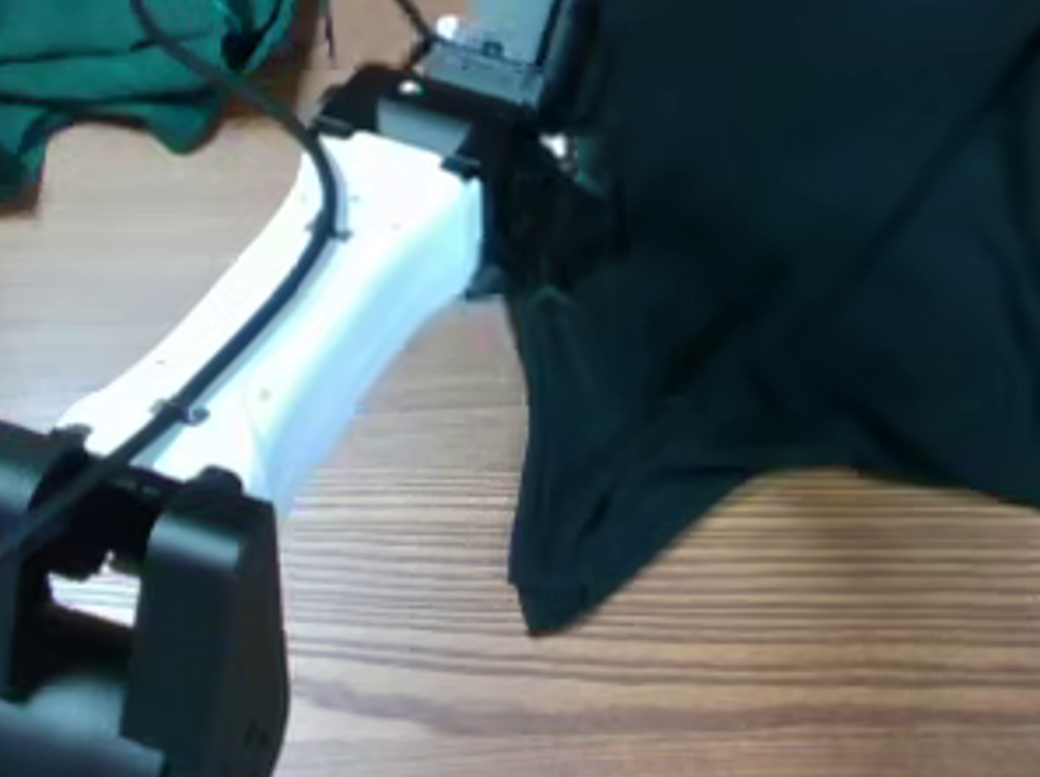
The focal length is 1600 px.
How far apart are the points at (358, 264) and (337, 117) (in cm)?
8.2
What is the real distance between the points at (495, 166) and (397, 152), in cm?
3.8
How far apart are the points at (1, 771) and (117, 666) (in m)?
0.043
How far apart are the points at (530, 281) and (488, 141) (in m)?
0.201
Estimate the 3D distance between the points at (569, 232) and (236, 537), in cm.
35.2
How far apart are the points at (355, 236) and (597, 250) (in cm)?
24.5
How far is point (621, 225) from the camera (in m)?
0.779
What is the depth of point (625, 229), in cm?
77.9
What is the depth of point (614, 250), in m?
0.778
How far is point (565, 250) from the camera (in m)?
0.778
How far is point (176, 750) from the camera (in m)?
0.450
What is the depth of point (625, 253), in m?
0.778
